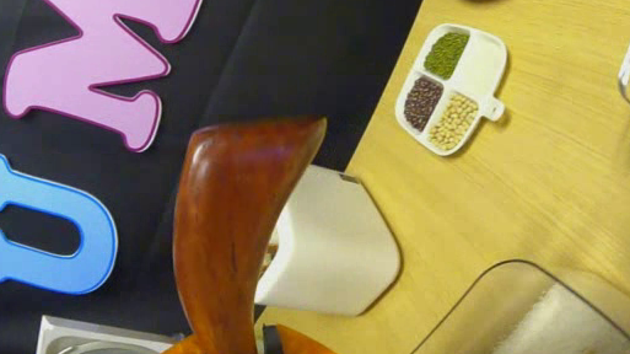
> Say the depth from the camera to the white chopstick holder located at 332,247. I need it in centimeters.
Maybe 40.0 cm.
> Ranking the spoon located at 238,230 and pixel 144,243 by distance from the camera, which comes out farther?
Pixel 144,243 is more distant.
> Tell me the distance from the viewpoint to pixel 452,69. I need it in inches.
I'd say 17.8 in.
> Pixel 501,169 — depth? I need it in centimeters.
It's roughly 37.0 cm from the lens.
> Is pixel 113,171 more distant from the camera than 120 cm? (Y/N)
N
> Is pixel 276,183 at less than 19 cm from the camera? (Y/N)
Y
